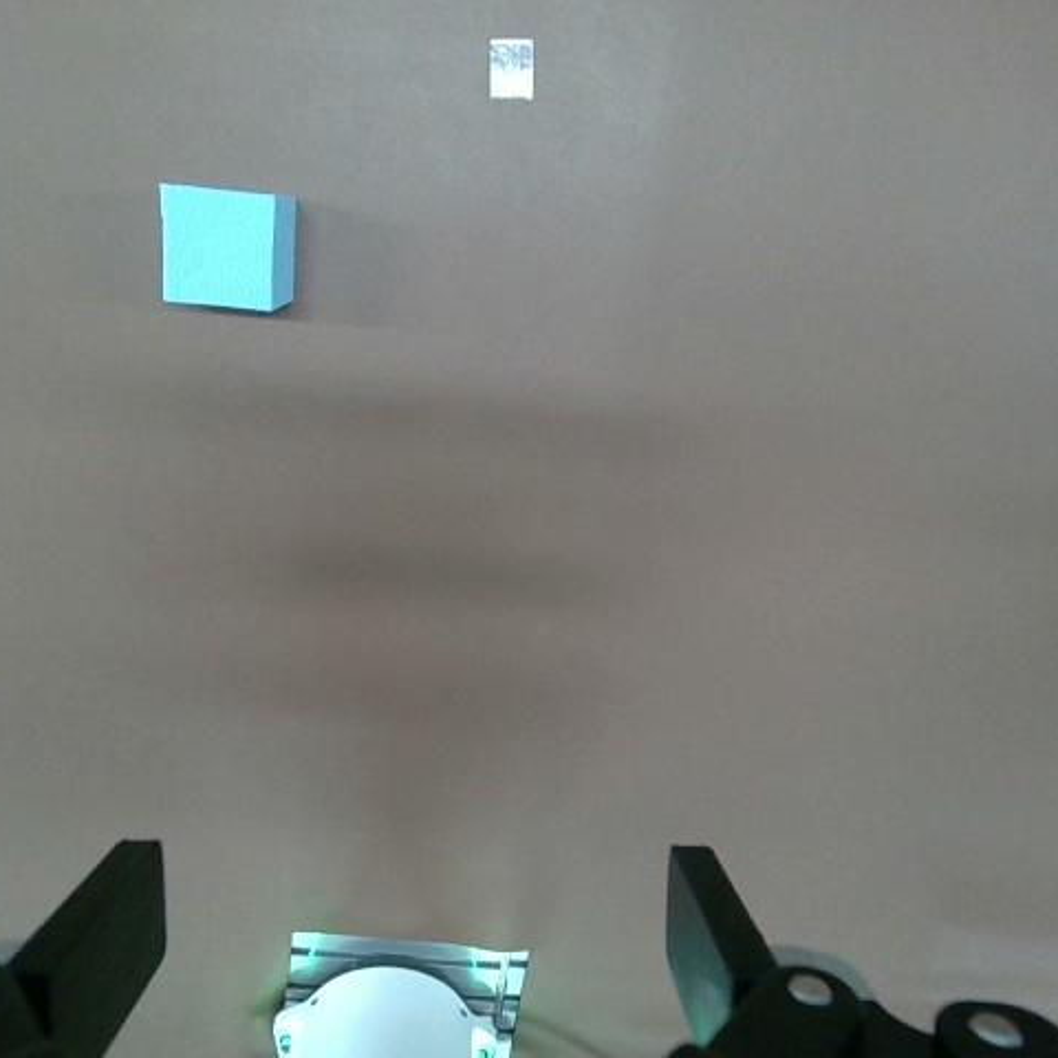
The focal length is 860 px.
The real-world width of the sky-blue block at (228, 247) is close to 2.9 in.
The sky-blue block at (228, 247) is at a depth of 17.9 in.
